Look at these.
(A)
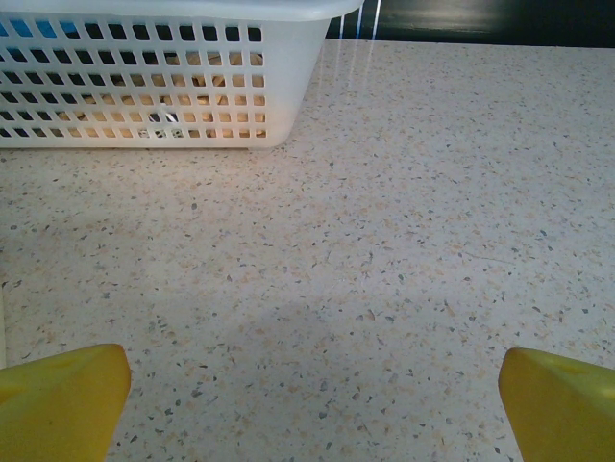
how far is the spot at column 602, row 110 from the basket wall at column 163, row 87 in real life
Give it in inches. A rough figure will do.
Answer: roughly 14 inches
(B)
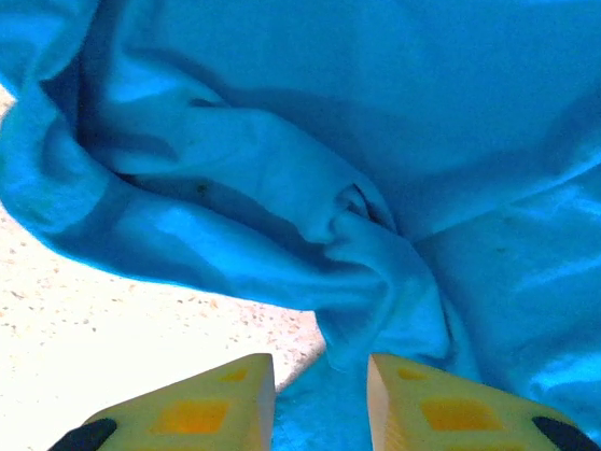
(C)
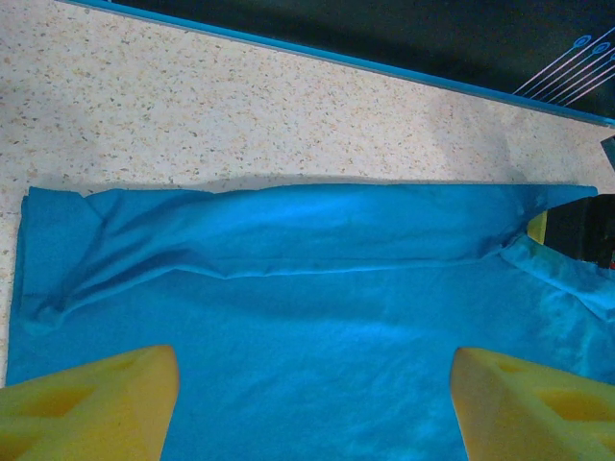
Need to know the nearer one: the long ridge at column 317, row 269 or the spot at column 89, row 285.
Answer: the spot at column 89, row 285
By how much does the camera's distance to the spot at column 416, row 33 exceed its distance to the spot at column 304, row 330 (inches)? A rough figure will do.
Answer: roughly 5 inches
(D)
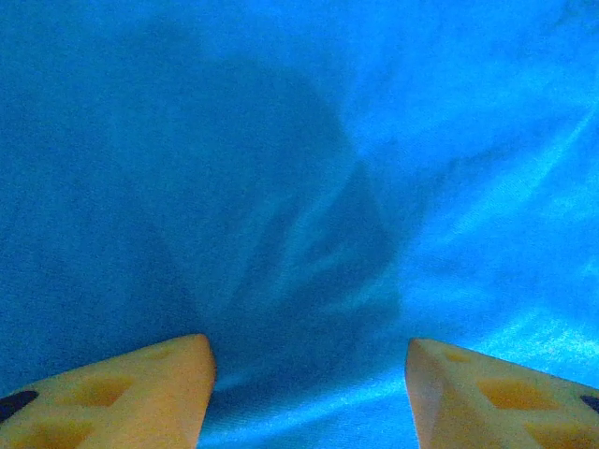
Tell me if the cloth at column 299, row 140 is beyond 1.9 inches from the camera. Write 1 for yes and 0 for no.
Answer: 1
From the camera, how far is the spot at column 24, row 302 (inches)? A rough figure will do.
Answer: roughly 3 inches
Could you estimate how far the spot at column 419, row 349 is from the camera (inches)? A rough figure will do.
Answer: roughly 3 inches
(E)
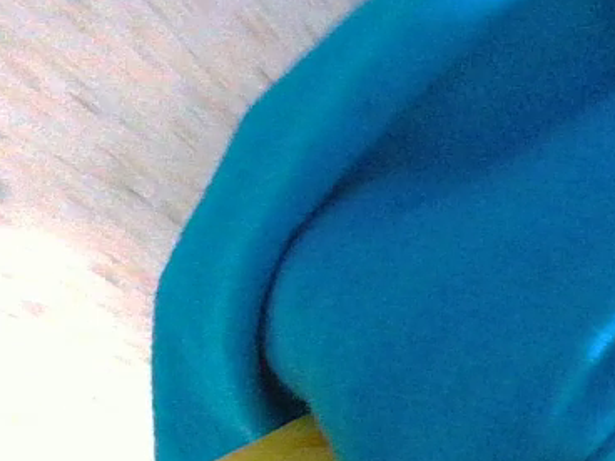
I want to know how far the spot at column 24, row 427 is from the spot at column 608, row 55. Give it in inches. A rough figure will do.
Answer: roughly 6 inches
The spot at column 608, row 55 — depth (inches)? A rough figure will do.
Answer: roughly 6 inches
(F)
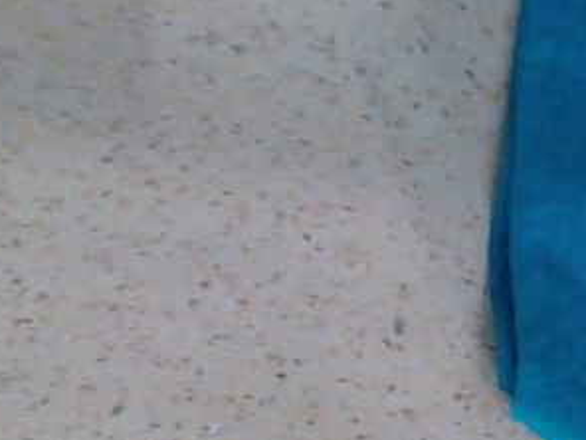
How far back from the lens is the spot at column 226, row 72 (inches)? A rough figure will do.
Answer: roughly 10 inches
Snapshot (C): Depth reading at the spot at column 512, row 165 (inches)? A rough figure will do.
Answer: roughly 18 inches
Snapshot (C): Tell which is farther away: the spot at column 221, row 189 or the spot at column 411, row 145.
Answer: the spot at column 411, row 145
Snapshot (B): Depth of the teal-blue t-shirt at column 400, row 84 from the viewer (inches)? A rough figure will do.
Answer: roughly 7 inches
